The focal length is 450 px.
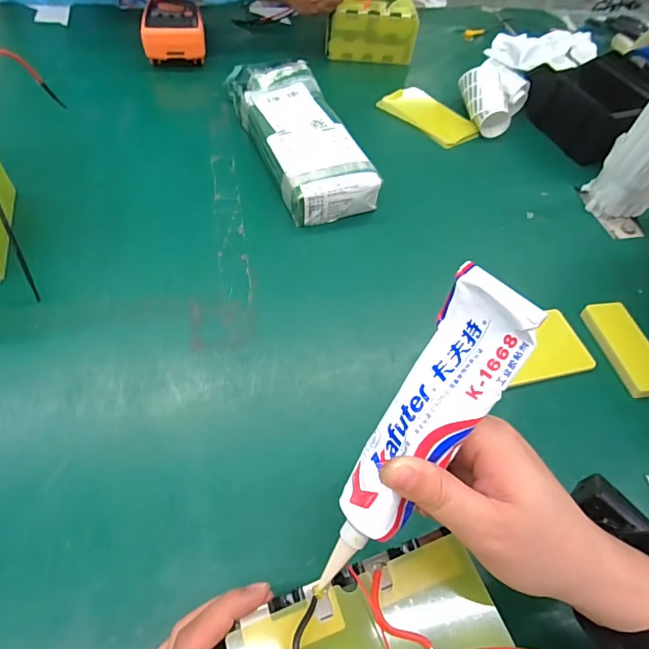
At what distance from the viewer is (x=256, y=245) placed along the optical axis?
18.99 inches

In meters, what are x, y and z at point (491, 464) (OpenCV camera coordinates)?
(0.078, 0.065, 0.211)

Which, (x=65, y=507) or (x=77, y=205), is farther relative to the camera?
(x=77, y=205)

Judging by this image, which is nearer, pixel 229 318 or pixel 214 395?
pixel 214 395

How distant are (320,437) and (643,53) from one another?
2.355 feet

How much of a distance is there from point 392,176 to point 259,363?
314 mm

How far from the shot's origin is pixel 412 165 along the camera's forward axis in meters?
0.587

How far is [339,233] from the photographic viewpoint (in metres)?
0.507

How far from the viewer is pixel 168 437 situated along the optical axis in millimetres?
354

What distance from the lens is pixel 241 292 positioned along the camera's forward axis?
443 mm

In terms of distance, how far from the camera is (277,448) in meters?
0.354

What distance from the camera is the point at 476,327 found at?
209mm

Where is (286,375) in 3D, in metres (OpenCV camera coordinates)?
(-0.033, 0.044, 0.393)

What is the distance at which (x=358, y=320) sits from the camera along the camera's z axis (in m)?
0.429

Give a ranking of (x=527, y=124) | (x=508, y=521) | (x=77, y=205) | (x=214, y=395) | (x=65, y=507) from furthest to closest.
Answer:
(x=527, y=124), (x=77, y=205), (x=214, y=395), (x=65, y=507), (x=508, y=521)

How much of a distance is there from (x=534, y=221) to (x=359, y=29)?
425 mm

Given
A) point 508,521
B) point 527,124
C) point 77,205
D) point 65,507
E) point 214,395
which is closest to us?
point 508,521

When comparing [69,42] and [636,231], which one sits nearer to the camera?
[636,231]

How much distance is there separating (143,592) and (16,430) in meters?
0.163

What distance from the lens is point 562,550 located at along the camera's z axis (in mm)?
198

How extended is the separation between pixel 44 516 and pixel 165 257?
10.00 inches

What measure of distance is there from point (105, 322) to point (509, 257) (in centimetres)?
42.7

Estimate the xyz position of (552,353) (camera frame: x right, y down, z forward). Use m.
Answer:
(0.217, 0.027, 0.431)
